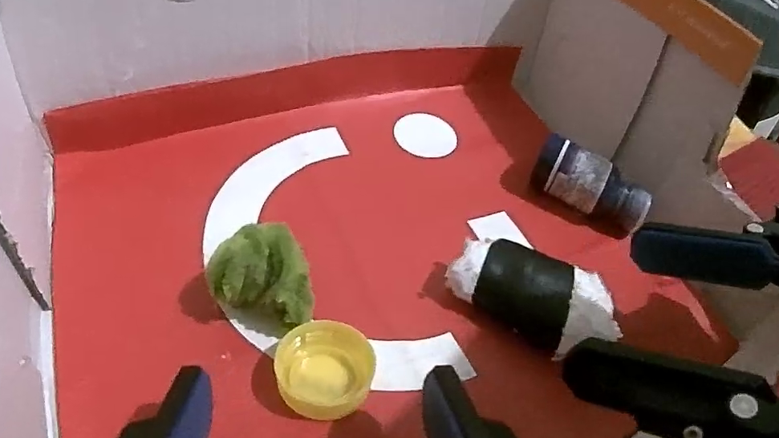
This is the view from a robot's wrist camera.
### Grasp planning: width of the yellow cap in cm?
3.1

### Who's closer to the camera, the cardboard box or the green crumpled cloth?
green crumpled cloth

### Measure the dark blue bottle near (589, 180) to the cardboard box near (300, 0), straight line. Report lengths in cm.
15.3

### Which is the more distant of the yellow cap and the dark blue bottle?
dark blue bottle

